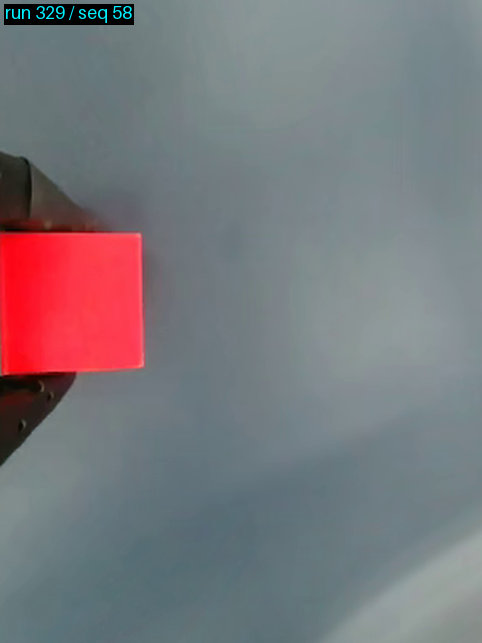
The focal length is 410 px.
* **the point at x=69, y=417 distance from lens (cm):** 14.6
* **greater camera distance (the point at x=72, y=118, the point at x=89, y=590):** point at x=89, y=590
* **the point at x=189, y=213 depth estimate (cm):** 14.4
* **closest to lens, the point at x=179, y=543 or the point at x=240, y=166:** point at x=240, y=166
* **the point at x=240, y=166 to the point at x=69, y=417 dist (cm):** 11.0
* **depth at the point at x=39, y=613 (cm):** 15.9
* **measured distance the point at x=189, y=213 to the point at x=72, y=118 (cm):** 5.0
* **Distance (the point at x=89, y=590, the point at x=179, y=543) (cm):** 3.8
